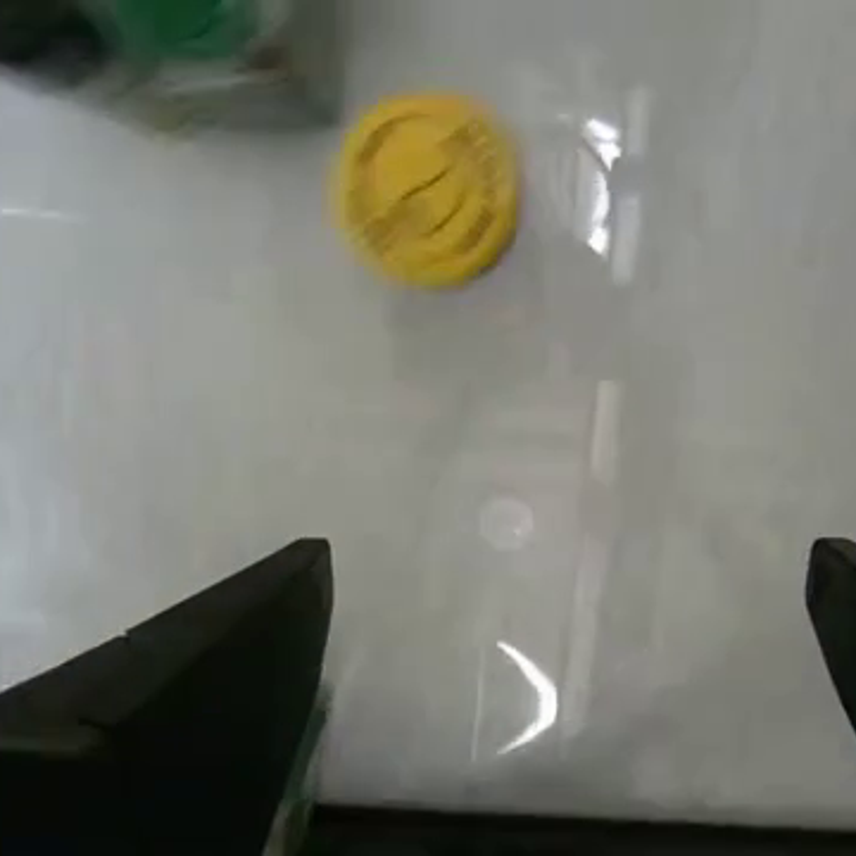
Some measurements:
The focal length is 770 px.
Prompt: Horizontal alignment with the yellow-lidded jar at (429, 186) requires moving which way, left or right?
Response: Left

